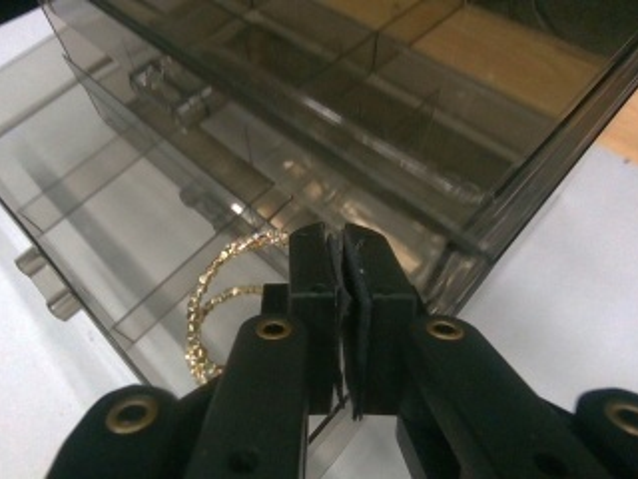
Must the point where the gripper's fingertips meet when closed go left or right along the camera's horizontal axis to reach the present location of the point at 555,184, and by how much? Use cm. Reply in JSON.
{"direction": "right", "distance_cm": 5.4}

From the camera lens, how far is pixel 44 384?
17.9 centimetres

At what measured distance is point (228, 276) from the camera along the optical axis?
210 mm

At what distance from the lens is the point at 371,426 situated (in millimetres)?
173

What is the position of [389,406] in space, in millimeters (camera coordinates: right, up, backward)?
(13, -30, -80)

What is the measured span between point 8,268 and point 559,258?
0.272 meters

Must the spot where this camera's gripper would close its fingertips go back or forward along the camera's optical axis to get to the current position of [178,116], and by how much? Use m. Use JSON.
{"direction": "forward", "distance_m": 0.030}

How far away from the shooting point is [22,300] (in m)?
0.200

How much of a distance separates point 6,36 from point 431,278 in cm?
38.5

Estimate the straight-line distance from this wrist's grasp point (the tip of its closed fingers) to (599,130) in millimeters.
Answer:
78

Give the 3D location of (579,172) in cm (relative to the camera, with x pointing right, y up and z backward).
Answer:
(13.9, 3.6, -24.1)

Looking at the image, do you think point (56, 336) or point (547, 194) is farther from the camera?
point (56, 336)

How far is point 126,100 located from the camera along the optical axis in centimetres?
19.5

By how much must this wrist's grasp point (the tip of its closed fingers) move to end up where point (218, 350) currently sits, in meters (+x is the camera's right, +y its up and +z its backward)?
(-0.046, -0.042, -0.076)

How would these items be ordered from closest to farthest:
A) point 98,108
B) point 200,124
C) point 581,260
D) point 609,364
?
point 200,124 → point 609,364 → point 581,260 → point 98,108

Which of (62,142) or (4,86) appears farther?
(62,142)

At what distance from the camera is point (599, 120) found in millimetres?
115

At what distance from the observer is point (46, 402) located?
176 millimetres

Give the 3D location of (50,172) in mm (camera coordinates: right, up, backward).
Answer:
(-157, 39, -242)

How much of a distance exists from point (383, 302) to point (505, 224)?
0.129ft

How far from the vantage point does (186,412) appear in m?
0.059

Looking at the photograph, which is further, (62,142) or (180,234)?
(62,142)

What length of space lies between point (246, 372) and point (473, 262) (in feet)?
0.190

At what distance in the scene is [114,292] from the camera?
203 mm

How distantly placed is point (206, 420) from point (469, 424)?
32mm

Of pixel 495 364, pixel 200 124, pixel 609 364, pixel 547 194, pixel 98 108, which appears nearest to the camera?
pixel 495 364

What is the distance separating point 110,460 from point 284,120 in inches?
3.61
